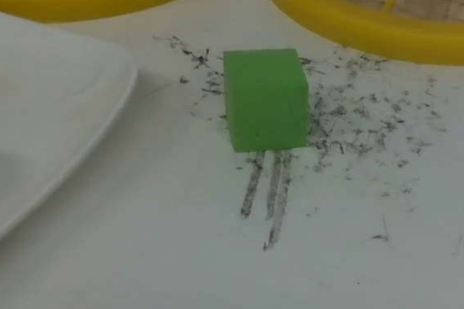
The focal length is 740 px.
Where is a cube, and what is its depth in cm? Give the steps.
Pixel: (264, 78)
Edge pixels: (265, 49), (269, 149)
Span in pixels = √((269 − 265)² + (149 − 49)²) = 100 px
Real span ≈ 4.7 cm
Depth = focal length × real span / span in pixels = 740 × 4.7 / 100 = 34.8 cm
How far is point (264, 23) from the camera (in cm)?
43.8
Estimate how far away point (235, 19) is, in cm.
43.9
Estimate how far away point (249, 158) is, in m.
0.344
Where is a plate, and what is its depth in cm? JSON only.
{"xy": [25, 84], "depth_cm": 36.2}
